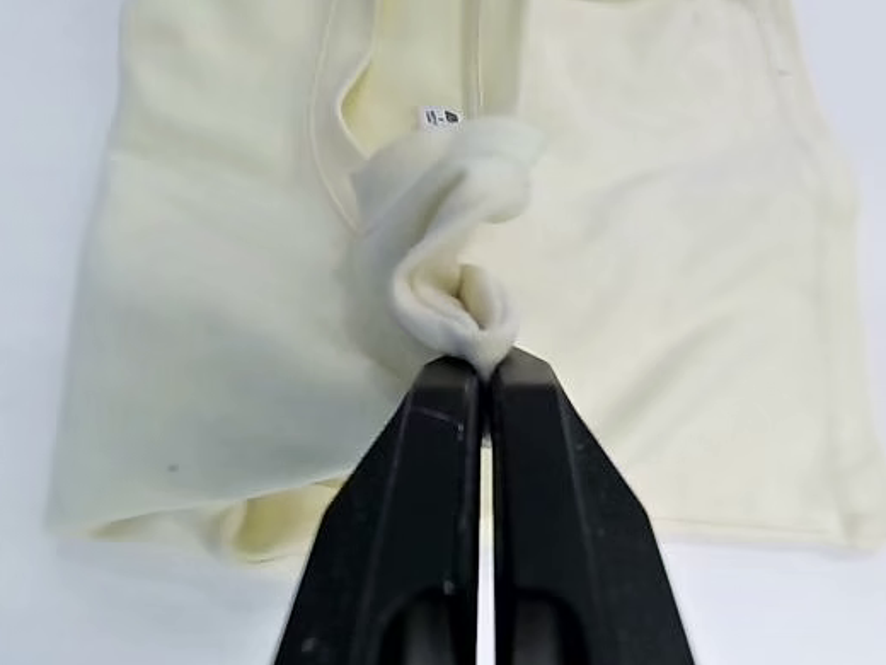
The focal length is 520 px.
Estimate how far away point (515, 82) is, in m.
0.210
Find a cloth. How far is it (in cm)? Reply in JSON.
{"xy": [293, 244], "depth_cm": 16.8}
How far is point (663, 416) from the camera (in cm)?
19.5
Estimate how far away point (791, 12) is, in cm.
28.6
